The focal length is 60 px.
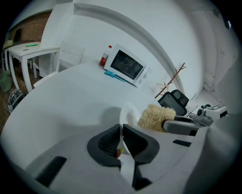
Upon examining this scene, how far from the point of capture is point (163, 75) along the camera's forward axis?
1.09 metres

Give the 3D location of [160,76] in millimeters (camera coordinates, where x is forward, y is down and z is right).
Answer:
(1093, -462, 872)

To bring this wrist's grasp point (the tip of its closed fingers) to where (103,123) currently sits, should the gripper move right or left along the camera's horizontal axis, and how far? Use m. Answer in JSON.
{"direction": "left", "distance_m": 0.055}

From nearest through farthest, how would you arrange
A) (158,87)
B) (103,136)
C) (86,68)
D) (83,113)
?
(103,136) → (83,113) → (86,68) → (158,87)

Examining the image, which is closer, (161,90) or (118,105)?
(118,105)

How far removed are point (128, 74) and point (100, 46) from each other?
2.243 ft

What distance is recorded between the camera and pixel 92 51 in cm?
68.2

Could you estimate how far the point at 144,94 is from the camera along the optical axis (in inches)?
24.85

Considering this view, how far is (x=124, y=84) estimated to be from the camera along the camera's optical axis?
48.7 centimetres

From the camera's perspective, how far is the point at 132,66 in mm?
483

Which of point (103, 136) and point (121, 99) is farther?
point (121, 99)

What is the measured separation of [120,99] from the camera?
0.28 m

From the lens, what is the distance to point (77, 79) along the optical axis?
8.02 inches

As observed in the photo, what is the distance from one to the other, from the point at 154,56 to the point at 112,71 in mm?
929

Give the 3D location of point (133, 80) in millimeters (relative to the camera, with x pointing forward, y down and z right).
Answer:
(568, -170, 129)

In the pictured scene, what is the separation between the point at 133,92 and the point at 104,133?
406 millimetres

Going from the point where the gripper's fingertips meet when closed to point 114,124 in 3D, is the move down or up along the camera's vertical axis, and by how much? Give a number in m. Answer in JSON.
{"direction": "down", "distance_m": 0.029}

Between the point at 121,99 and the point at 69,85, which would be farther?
the point at 121,99

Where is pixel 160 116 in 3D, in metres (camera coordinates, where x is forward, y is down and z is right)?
(0.110, 0.043, 0.088)

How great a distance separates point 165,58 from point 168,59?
0.232ft

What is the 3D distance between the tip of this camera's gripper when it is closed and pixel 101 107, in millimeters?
103

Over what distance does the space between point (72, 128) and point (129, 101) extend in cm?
26.7

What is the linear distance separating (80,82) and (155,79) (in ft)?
4.45

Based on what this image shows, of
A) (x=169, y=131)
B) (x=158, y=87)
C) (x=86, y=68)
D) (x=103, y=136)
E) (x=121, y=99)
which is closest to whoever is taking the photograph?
(x=103, y=136)

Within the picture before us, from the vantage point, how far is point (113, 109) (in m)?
0.20

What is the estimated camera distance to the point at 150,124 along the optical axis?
11.4 centimetres

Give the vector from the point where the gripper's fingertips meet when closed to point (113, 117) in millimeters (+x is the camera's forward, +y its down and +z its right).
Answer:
(65, 14, -33)
